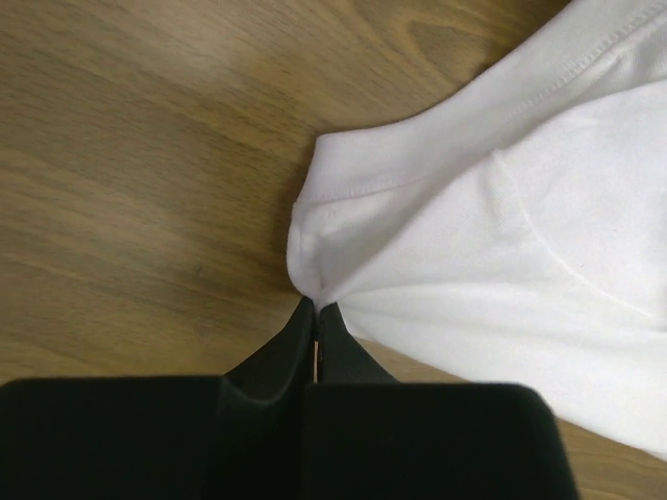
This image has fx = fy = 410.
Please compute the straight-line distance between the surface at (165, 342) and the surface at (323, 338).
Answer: Around 8.4 cm.
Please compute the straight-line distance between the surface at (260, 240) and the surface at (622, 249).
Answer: Around 15.1 cm.
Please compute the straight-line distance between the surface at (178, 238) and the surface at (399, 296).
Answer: Around 8.4 cm.
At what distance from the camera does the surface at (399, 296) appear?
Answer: Looks like 15.8 cm.
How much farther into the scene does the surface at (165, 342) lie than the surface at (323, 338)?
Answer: Roughly 5.4 cm.
